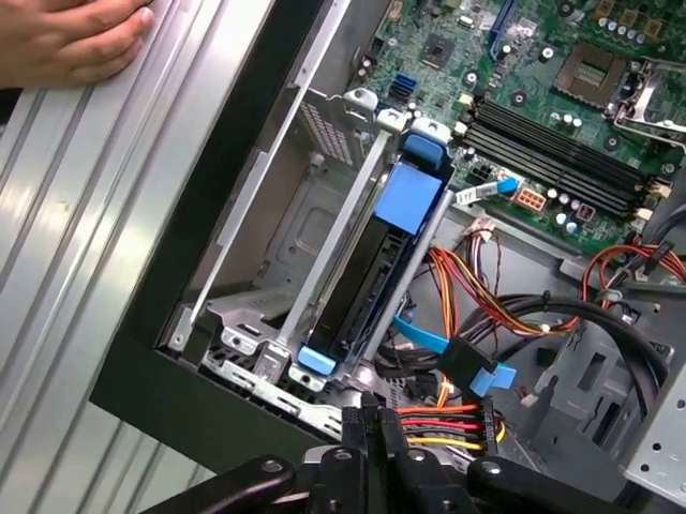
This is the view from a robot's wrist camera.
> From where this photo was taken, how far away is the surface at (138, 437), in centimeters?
36.7 cm
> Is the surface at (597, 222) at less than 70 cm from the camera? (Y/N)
Y
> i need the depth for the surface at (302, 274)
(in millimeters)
346 mm
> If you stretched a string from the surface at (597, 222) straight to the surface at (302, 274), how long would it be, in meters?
0.228 m
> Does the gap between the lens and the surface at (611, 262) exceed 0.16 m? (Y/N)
Y
